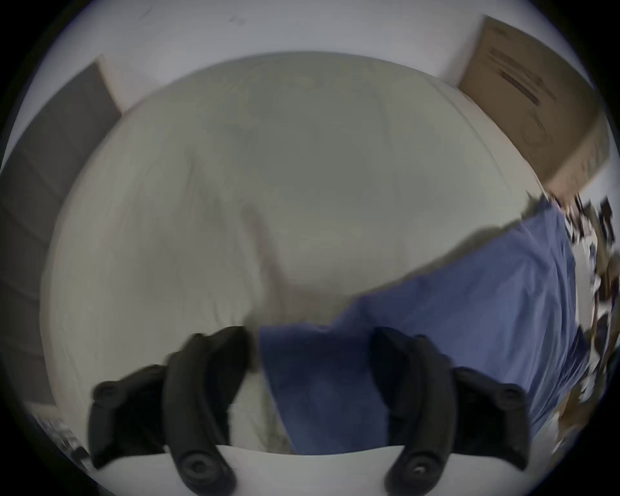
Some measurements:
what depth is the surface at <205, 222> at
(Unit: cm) Approximately 12.1 centimetres.
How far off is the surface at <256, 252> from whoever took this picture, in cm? Approximately 11.3 centimetres.
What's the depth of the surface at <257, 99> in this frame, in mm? Approximately 192 millimetres.
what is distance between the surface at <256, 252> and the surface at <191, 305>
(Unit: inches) Approximately 2.3 inches.
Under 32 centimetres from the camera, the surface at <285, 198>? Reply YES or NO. YES.
